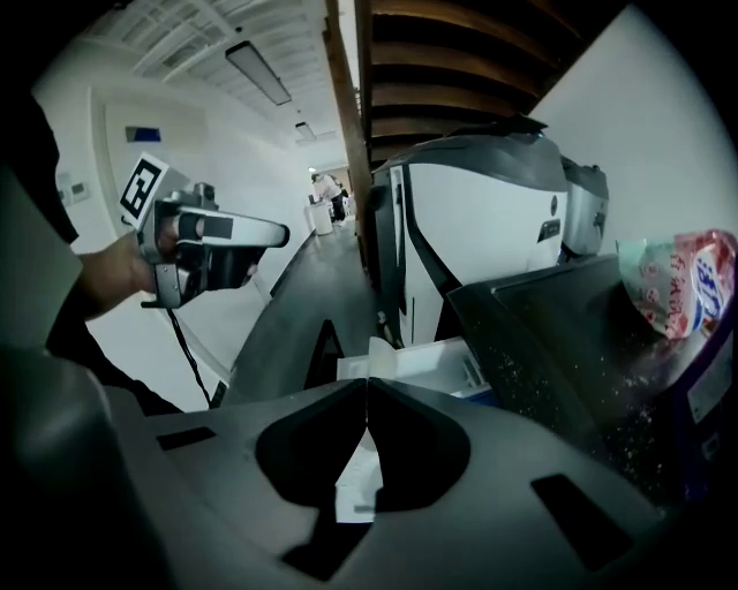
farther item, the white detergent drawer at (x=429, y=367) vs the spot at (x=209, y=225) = white detergent drawer at (x=429, y=367)
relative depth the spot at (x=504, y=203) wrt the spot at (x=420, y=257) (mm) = -226
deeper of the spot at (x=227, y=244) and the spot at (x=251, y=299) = spot at (x=251, y=299)
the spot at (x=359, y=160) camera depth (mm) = 1129
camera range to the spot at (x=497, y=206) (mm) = 284
